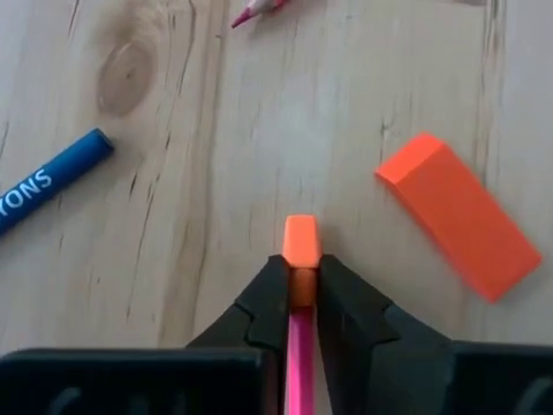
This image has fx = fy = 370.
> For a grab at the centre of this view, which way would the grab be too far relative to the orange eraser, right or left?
Left
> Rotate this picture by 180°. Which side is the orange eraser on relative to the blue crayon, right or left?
Left
